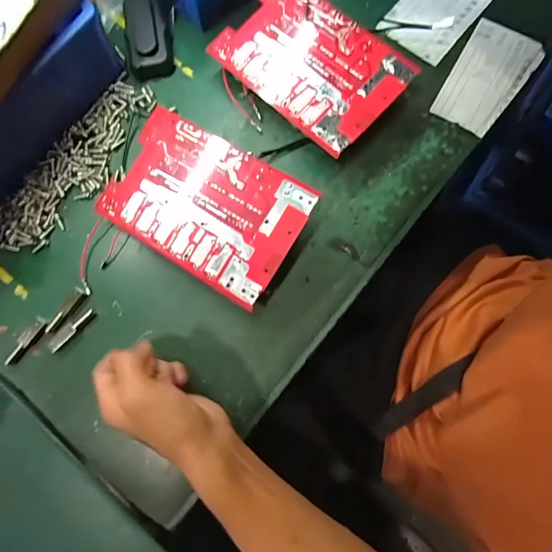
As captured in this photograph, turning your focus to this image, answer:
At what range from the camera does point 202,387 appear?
1.147ft

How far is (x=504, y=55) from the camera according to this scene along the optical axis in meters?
0.430

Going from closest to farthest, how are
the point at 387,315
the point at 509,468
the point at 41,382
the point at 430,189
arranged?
1. the point at 509,468
2. the point at 41,382
3. the point at 430,189
4. the point at 387,315

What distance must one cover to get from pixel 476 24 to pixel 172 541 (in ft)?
2.184

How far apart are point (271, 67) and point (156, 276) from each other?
258 millimetres

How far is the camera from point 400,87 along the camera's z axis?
36.6cm

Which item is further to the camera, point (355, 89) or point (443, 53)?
point (443, 53)

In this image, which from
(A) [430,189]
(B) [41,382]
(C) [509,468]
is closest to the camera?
(C) [509,468]

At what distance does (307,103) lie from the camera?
37.5 centimetres

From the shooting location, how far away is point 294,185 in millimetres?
333

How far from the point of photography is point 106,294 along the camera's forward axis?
0.367m

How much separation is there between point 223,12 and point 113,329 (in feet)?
1.335

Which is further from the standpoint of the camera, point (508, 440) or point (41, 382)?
point (41, 382)

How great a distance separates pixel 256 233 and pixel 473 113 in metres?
0.299

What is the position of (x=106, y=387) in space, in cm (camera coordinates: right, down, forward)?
(-13.1, 8.7, 27.3)

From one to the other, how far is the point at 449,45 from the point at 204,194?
14.16 inches

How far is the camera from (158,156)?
36.0 cm

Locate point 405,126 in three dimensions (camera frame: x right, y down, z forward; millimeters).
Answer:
(150, -173, 407)

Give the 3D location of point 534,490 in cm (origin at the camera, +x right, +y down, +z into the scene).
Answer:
(18.0, 14.9, 24.5)

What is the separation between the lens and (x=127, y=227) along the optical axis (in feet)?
1.173

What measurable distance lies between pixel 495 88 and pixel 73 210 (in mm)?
510

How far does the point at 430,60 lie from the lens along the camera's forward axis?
0.428m

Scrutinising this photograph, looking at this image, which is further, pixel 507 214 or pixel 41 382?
pixel 507 214
